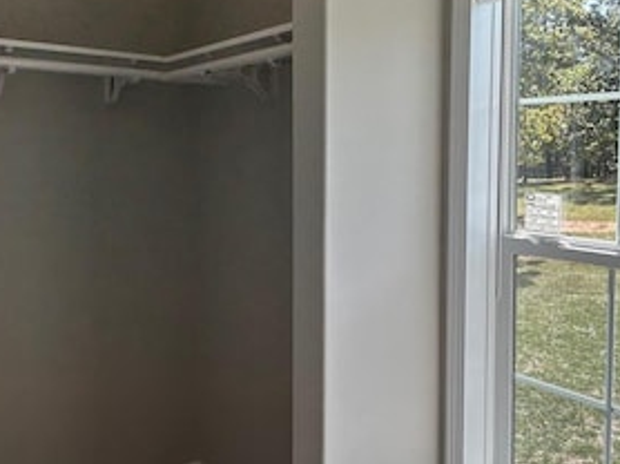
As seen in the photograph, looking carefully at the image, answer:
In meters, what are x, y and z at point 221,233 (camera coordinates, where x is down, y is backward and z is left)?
(-0.01, -2.38, 0.36)

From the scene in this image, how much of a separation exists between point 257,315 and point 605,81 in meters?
1.47

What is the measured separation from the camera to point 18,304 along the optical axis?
2.15m

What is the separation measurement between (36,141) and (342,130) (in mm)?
1381

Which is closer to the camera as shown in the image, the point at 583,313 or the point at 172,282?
the point at 583,313

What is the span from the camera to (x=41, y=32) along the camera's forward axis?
6.89 ft

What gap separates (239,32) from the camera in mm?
2207

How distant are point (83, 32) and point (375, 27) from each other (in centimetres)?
141

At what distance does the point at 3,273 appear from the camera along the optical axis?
83.0 inches

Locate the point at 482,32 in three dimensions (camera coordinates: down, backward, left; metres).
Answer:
(-0.53, -1.41, -0.45)

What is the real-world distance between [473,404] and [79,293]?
5.05ft

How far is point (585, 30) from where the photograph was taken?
1.32m

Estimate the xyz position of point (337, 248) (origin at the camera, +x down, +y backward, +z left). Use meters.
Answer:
(0.03, -1.30, -0.07)

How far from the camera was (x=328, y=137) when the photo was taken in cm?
125

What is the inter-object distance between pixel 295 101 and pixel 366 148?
201 millimetres

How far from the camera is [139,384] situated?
249cm

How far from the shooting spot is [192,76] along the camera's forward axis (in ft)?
6.67

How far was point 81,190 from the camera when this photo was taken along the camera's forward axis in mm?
2232

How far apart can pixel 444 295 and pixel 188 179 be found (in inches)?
53.7
